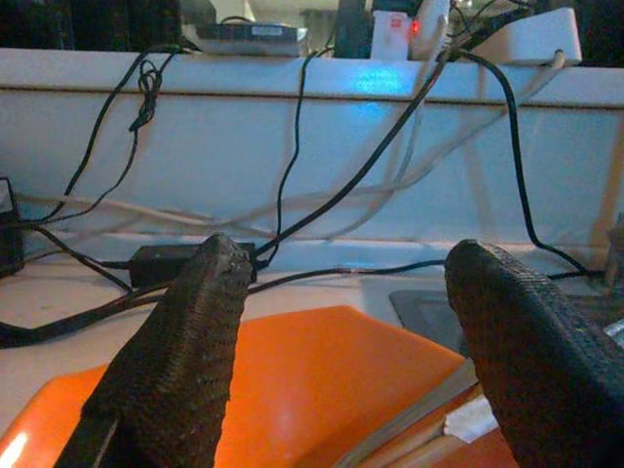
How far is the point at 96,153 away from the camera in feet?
1.434

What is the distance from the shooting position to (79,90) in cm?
40.7

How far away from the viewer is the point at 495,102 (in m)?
0.416

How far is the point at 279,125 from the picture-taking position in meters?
0.425

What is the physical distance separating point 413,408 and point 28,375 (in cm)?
26.6

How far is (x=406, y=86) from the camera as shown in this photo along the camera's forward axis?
40.2 centimetres

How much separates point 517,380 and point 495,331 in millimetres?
10

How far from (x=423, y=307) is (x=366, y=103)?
0.724 feet

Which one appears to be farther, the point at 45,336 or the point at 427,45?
the point at 427,45

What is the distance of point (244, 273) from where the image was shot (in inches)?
3.87

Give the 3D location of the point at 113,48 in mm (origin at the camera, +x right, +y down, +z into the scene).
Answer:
(-234, -221, 454)

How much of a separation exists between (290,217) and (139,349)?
39.9cm

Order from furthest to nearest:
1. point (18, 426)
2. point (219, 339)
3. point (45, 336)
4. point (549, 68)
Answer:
point (549, 68) > point (45, 336) > point (18, 426) > point (219, 339)

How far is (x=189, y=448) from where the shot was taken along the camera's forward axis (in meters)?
0.062

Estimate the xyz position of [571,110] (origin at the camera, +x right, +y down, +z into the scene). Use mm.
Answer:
(279, -139, 423)

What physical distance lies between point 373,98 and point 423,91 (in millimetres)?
57

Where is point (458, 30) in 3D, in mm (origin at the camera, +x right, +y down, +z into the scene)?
(159, -230, 431)

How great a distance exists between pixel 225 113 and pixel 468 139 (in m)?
0.269

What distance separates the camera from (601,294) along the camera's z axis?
17.08 inches

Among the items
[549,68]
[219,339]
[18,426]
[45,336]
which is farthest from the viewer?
[549,68]

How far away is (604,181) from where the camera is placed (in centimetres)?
44.8

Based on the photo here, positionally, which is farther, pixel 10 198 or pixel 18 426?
pixel 10 198

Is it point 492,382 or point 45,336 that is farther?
point 45,336
